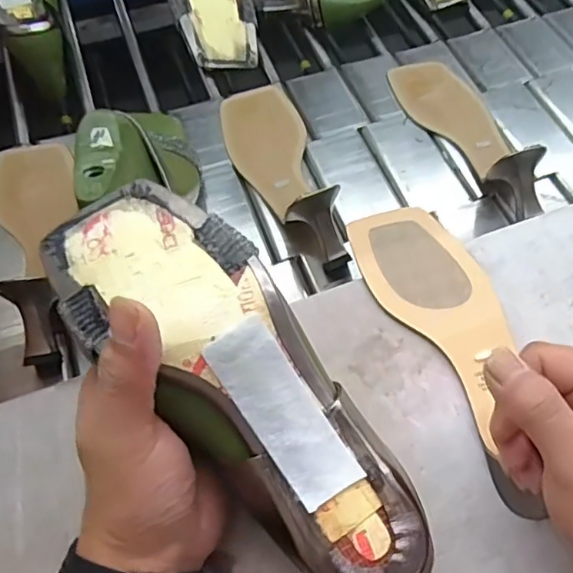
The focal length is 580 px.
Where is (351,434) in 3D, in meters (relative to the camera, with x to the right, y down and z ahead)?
(0.029, 0.066, 0.254)

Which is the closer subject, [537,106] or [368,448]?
[368,448]

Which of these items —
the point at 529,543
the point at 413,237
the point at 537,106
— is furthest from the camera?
the point at 537,106

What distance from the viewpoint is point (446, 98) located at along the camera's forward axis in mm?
575

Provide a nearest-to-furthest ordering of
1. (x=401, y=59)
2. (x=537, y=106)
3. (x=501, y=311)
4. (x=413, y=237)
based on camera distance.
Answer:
(x=501, y=311)
(x=413, y=237)
(x=537, y=106)
(x=401, y=59)

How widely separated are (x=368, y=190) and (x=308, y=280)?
114 millimetres

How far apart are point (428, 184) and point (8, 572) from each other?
0.440 metres

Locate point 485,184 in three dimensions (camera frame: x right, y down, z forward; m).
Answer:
(0.186, -0.095, 0.526)

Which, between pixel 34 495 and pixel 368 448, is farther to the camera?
pixel 34 495

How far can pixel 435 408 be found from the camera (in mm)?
358

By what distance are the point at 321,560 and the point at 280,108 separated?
460 mm

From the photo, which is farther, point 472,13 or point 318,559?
point 472,13

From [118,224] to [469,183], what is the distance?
353 mm

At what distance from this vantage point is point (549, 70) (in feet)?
2.006

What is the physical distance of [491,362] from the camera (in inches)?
10.14

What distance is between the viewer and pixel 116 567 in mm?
249

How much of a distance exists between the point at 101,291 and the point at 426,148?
38.8 centimetres

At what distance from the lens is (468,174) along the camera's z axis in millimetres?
534

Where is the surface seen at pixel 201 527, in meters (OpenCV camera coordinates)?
(-0.040, 0.115, 0.276)

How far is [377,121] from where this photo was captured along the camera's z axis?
584 mm

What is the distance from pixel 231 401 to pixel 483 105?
465 millimetres

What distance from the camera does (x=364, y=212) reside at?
0.525 metres

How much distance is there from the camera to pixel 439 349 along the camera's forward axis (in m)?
0.374
